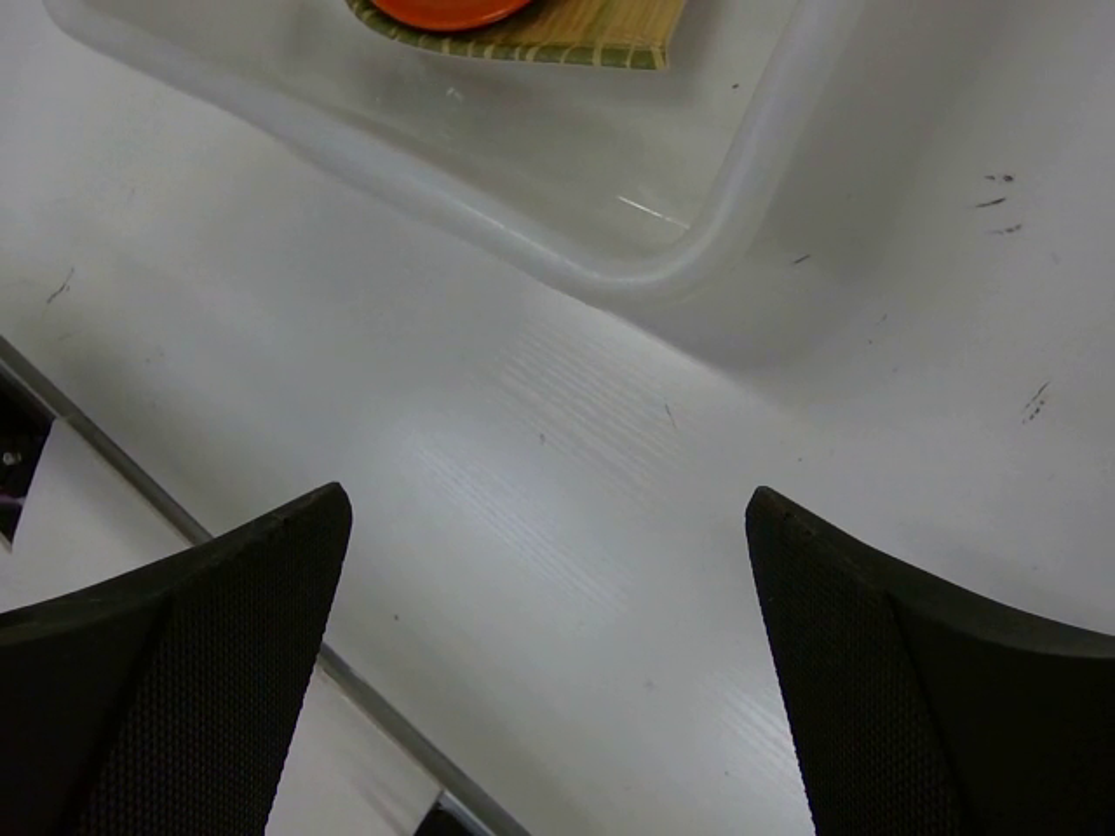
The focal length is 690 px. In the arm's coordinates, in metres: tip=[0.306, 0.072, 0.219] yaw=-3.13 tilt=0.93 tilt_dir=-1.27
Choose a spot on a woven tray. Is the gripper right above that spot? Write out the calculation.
Woven tray: at (598, 33)
Going straight down, the gripper lands at: (714, 454)
Gap right in the image ≈ -0.046 m
Gap up in the image ≈ 0.198 m
Image right, in the arm's axes = (cos(yaw), sin(yaw)) = (cos(-3.13), sin(-3.13)) = (-1.000, -0.012)
Image up, in the arm's axes = (-sin(yaw), cos(yaw)) = (0.012, -1.000)
Move = gap right * image right + gap up * image up = -0.046 * (-1.000, -0.012) + 0.198 * (0.012, -1.000) = (0.048, -0.197) m
New position = tip + move = (0.306, 0.072) + (0.048, -0.197) = (0.354, -0.125) m
Distance to move = sqrt(0.048^2 + (-0.197)^2) = 0.203 m
Lined up (within 0.02 m)? 0.203 >= 0.02, so no
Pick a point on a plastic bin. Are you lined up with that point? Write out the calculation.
Plastic bin: at (614, 182)
Going straight down, the gripper lands at: (714, 454)
Gap right in the image ≈ -0.049 m
Gap up in the image ≈ 0.140 m
Image right, in the arm's axes = (cos(yaw), sin(yaw)) = (cos(-3.13), sin(-3.13)) = (-1.000, -0.012)
Image up, in the arm's axes = (-sin(yaw), cos(yaw)) = (0.012, -1.000)
Move = gap right * image right + gap up * image up = -0.049 * (-1.000, -0.012) + 0.140 * (0.012, -1.000) = (0.051, -0.139) m
New position = tip + move = (0.306, 0.072) + (0.051, -0.139) = (0.357, -0.067) m
Distance to move = sqrt(0.051^2 + (-0.139)^2) = 0.148 m
Lined up (within 0.02 m)? 0.148 >= 0.02, so no
